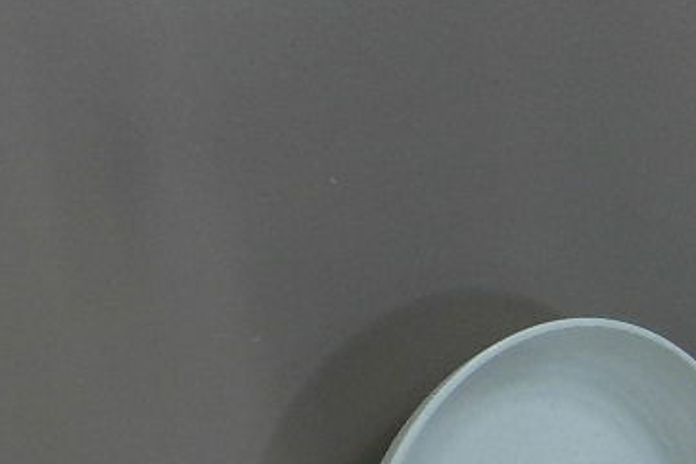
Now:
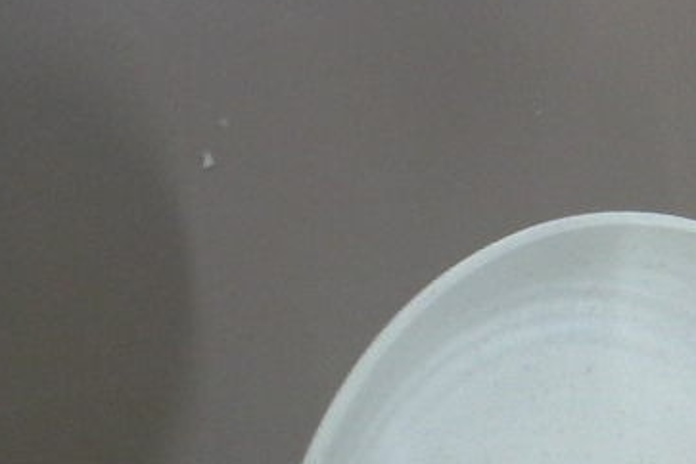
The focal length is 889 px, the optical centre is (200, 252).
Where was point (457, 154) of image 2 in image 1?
out of view
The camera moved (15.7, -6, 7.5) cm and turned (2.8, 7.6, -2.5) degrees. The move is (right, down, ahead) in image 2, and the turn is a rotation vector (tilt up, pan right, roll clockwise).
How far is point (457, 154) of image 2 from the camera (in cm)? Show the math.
In image 1: out of view, so can't triangulate
Depth by eye: about 40.6 cm
